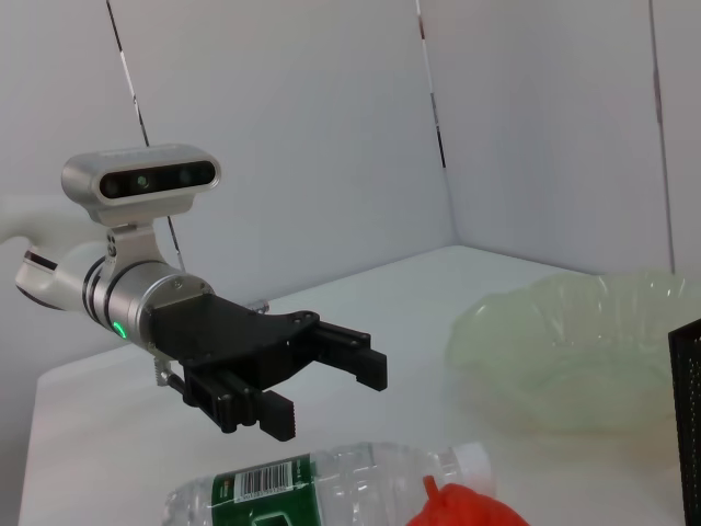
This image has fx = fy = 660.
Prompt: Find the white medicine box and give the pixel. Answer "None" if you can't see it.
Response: None

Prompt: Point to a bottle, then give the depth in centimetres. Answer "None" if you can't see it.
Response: [318, 491], 35.2 centimeters

